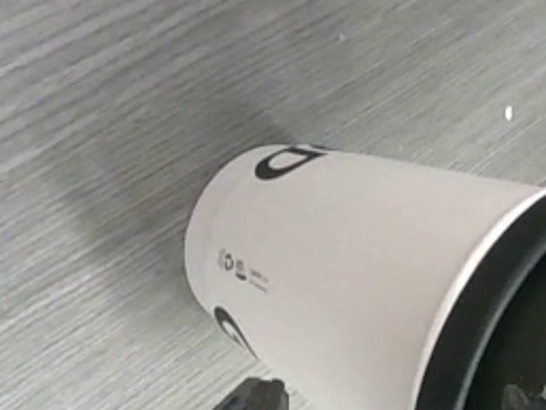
Where along the depth axis is the surface at (500,243), counting from the camera?
1) 66.7 centimetres 2) 16.2 centimetres 3) 32.9 centimetres 4) 135.2 centimetres
Answer: 2
If I'm looking through this camera, how far away is the surface at (479,328)?
1) 26.7 centimetres 2) 15.5 centimetres
Answer: 2
Depth comparison between the surface at (5,183) and the surface at (287,66): which is farther?
1) the surface at (5,183) 2) the surface at (287,66)
Answer: 2
Which of the surface at (519,54) or the surface at (360,73) is the shorter distance from the camera?
1) the surface at (519,54) 2) the surface at (360,73)
Answer: 2
Compute the norm of the vector from the surface at (479,328) to the surface at (5,183).
1) 24.2 centimetres 2) 12.4 centimetres
Answer: 2
Measure the surface at (500,243) to the surface at (519,54), straight line.
1) 5.8 centimetres 2) 18.5 centimetres 3) 10.4 centimetres 4) 3.3 centimetres
Answer: 2
